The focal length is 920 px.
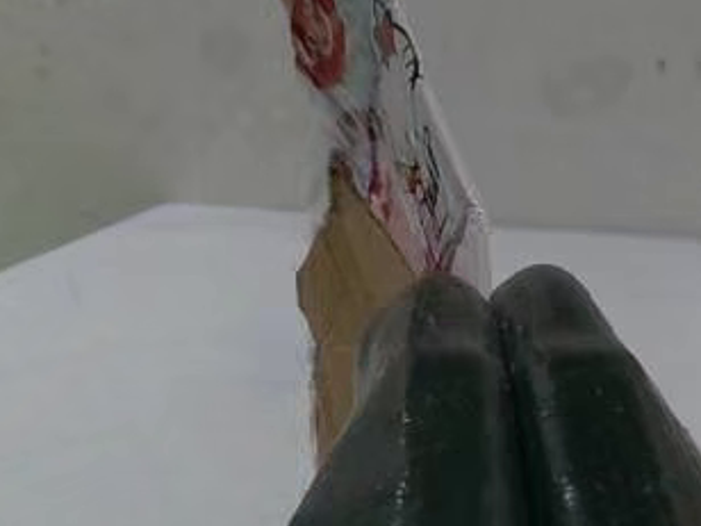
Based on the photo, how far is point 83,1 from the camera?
3.027ft

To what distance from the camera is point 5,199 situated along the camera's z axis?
3.281 feet

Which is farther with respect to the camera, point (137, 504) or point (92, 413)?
point (92, 413)

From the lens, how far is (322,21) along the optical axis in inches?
5.94

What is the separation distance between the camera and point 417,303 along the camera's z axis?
3.47 inches

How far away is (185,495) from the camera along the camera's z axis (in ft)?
1.260

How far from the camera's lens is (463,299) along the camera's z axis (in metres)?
0.091

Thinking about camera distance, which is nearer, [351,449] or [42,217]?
[351,449]

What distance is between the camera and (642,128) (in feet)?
2.842

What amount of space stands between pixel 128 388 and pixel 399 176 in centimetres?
38.3

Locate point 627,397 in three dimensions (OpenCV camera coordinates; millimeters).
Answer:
(21, 10, 70)

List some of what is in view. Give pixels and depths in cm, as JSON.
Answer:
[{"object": "carton", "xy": [363, 99], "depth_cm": 14.8}]

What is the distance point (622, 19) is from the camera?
858 mm

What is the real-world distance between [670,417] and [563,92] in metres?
0.841

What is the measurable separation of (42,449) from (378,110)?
0.336 meters

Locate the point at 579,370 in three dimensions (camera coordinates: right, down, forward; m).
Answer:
(0.018, 0.008, 0.073)

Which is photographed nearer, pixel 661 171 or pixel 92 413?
pixel 92 413
